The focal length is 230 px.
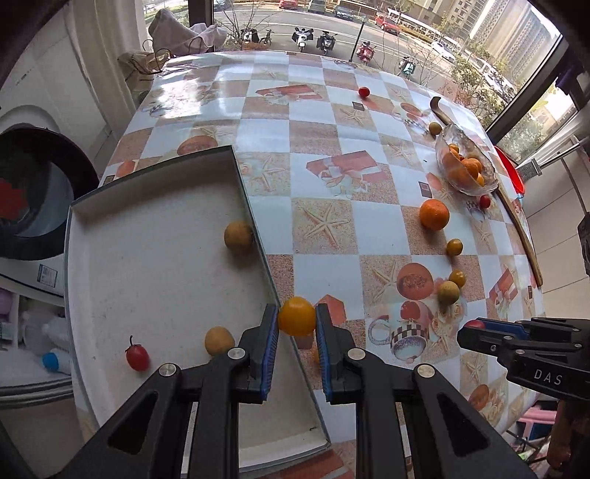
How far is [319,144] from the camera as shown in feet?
0.875

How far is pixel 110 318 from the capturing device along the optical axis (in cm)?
16.1

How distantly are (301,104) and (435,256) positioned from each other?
0.931ft

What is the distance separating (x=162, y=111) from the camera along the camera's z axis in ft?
0.851

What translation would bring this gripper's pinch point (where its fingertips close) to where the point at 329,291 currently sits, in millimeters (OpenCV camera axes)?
(31, 2, 78)

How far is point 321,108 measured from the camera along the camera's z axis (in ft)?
0.965

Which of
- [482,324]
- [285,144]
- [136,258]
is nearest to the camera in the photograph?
[482,324]

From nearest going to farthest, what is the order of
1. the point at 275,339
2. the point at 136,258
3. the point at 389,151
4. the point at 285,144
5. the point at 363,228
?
the point at 275,339
the point at 136,258
the point at 363,228
the point at 285,144
the point at 389,151

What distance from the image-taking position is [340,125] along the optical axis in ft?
0.934

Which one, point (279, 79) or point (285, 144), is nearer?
point (285, 144)

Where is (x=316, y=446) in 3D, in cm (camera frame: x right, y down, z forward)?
(1.6, 15.5, 13.2)

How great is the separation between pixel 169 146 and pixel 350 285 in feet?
0.904

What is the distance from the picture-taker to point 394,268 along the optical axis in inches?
8.86

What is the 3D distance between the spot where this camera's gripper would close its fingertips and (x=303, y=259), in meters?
0.089

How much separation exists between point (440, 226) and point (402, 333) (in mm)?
130

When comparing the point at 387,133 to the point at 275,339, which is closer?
the point at 275,339

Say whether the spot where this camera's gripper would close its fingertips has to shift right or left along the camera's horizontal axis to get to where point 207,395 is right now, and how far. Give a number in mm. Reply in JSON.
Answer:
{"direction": "left", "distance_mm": 27}

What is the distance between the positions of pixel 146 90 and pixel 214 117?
2.637 ft

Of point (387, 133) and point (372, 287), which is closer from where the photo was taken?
point (372, 287)

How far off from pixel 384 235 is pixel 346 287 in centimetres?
7.5

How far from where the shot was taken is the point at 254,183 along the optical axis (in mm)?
235

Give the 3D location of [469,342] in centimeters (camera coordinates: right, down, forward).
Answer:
(13.5, 7.1, 13.0)

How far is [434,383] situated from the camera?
5.7cm

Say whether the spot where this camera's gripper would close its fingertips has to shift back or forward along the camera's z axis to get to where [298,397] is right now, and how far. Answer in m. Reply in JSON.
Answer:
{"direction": "forward", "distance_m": 0.039}

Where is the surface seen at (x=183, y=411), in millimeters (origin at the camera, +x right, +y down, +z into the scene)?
(-40, 56, 58)

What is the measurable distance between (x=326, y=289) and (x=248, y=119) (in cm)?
24.1

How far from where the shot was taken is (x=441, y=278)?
230mm
